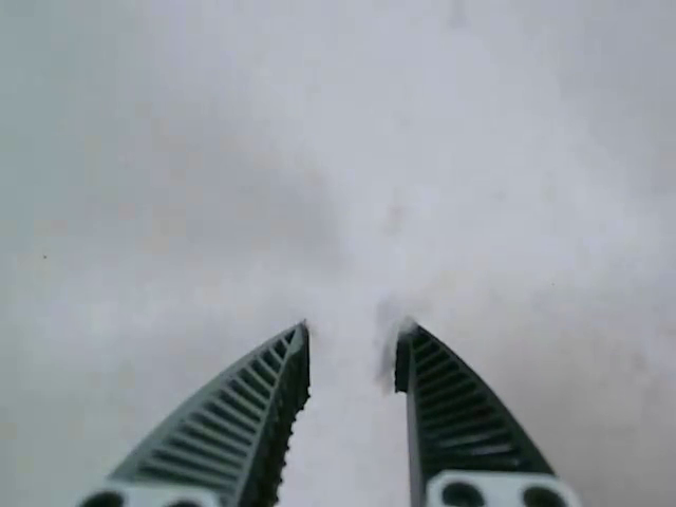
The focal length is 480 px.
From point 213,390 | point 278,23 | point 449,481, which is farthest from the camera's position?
point 278,23

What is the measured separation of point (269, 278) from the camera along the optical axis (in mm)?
157

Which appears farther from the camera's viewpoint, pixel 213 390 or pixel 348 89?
pixel 348 89

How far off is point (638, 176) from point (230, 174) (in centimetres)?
13.3

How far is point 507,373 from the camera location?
0.164 metres

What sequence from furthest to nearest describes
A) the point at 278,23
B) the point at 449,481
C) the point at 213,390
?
1. the point at 278,23
2. the point at 213,390
3. the point at 449,481

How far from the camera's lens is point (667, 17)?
15.0cm

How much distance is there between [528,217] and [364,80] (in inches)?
2.73

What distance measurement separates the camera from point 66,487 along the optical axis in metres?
0.164

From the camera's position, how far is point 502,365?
6.45 inches

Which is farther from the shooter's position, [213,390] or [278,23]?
[278,23]

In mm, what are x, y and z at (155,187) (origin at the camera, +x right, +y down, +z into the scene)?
(-58, -21, 152)

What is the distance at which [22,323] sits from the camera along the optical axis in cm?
15.6

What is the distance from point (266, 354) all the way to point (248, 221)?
2.10 inches

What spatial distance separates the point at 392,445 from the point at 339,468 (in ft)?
0.066

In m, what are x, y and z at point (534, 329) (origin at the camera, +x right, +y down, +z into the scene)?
(0.067, 0.025, 0.163)

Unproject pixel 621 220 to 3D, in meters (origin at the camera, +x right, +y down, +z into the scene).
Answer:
(0.094, -0.011, 0.159)

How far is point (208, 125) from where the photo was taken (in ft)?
0.492

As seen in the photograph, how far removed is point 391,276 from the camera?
159 millimetres

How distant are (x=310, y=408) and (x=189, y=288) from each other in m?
0.057

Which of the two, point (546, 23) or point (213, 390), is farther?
point (546, 23)

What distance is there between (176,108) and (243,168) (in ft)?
0.089

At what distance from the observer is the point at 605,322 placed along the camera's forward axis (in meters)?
0.163
